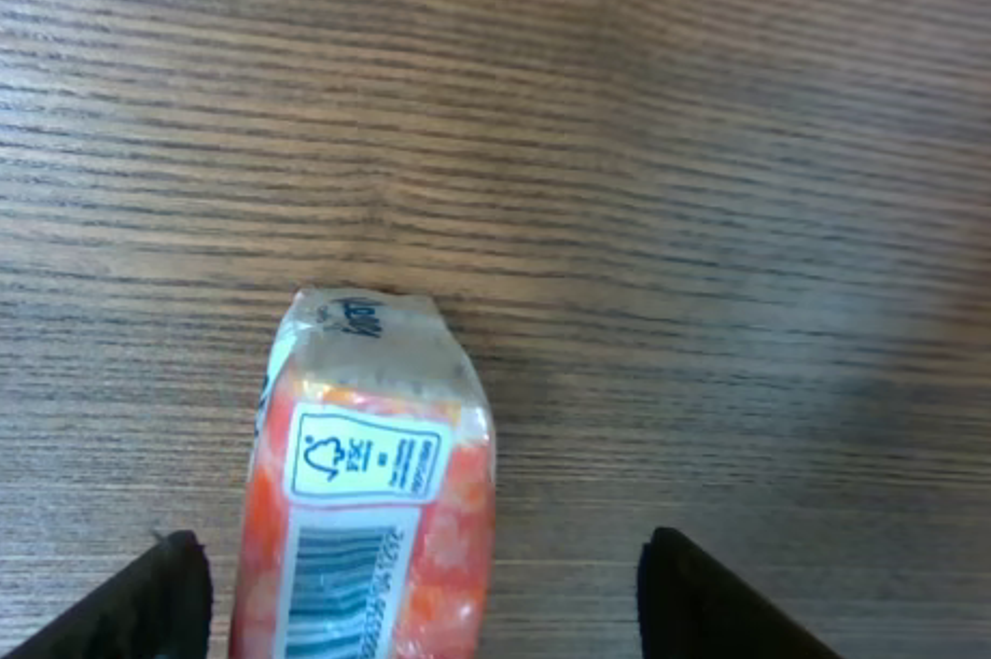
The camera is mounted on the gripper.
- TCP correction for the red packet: 0.7 cm left / 0.6 cm up
